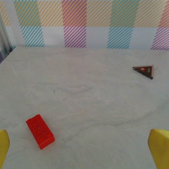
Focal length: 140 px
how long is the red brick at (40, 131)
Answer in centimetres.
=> 6.4 cm.
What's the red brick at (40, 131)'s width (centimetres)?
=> 3.1 cm.
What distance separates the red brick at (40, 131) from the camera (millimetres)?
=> 263 mm.
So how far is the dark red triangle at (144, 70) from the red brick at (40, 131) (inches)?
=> 13.7 in.
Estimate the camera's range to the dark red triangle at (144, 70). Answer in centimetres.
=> 42.5 cm.
